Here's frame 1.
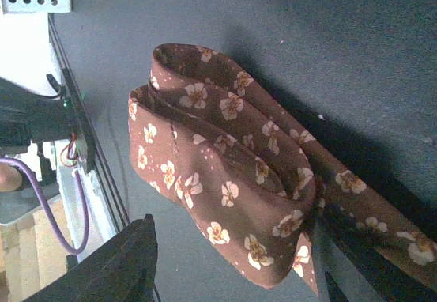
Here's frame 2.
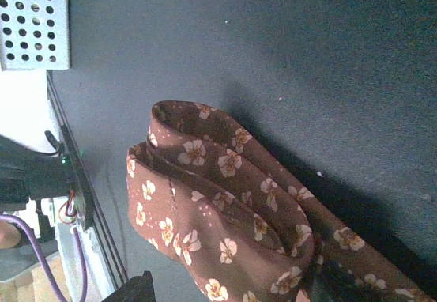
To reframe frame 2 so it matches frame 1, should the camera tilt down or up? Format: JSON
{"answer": "down"}
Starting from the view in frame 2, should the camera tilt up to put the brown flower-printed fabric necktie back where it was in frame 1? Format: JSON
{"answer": "no"}
